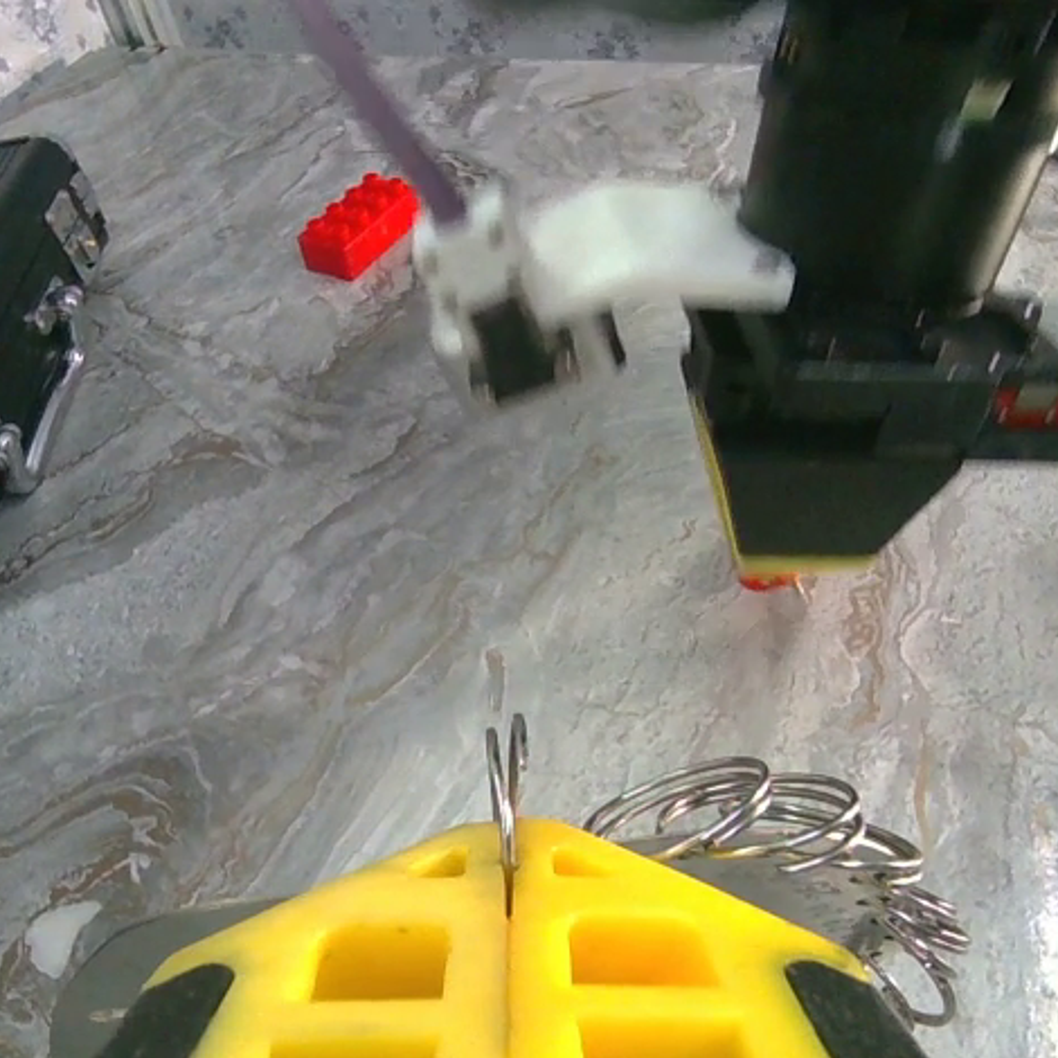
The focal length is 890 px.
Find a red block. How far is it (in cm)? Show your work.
Location: (341, 241)
Opposite edges: (337, 203), (381, 254)
Size in pixels = √((381 - 337)² + (254 - 203)²) = 67 px
Actual size ≈ 3.6 cm
Depth = focal length · actual size / size in pixels = 890 · 3.6 / 67 = 47.8 cm
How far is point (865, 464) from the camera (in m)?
0.202
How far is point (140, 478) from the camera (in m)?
0.373
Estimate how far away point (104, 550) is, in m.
0.348
